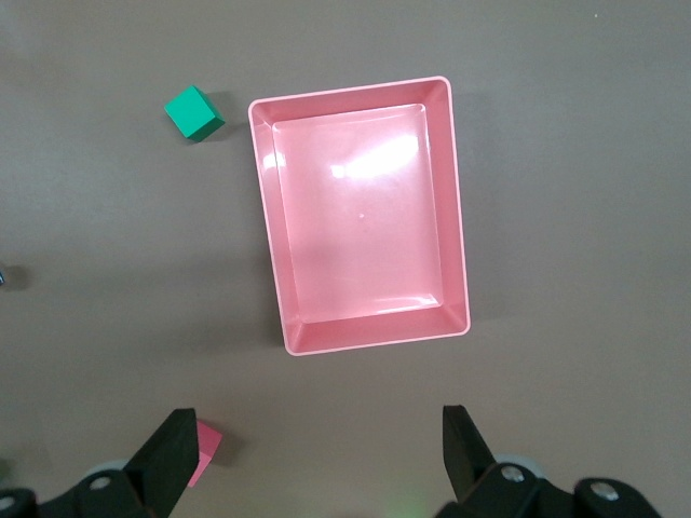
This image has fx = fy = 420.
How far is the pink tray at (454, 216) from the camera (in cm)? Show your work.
Actual span ≈ 32.3 cm
Edges: (347, 88), (380, 344)
Apparent span = √((380 − 347)² + (344 − 88)²) = 258 px
Distance from the camera = focal length × actual span ÷ apparent span = 420 × 32.3 ÷ 258 = 52.6 cm
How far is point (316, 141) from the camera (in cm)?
59.0
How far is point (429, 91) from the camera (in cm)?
52.7
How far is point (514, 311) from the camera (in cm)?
63.5
